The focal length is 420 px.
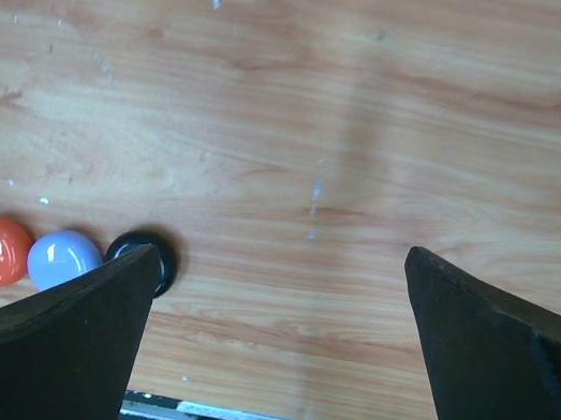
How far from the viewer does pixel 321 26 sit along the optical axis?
0.26m

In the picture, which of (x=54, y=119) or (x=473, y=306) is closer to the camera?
(x=473, y=306)

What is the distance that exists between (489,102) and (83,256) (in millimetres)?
284

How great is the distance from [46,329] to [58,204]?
23.9cm

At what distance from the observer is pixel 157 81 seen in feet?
0.90

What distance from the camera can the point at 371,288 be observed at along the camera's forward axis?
0.951 feet

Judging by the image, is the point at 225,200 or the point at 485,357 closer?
the point at 485,357

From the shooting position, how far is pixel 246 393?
0.32m

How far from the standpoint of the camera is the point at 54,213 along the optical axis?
11.81 inches

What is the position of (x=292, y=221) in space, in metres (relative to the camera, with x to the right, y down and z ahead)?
(0.008, 0.008, 0.285)

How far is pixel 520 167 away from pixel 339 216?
0.12 m

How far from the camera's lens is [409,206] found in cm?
27.5

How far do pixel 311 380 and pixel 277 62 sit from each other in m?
0.23

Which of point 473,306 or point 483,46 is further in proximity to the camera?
point 483,46

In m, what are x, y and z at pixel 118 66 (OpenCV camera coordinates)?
(-0.105, -0.094, 0.275)

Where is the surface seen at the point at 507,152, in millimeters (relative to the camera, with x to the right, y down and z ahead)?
(148, -37, 262)

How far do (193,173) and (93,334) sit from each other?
0.19m

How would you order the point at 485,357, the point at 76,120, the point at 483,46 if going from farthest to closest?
the point at 76,120 → the point at 483,46 → the point at 485,357

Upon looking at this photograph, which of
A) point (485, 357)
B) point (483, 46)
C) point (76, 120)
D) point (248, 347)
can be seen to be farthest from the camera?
point (248, 347)

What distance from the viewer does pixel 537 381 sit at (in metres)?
0.07

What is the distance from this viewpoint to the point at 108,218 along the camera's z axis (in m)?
0.30

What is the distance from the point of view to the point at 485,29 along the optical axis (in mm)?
248

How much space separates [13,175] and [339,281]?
23.9cm
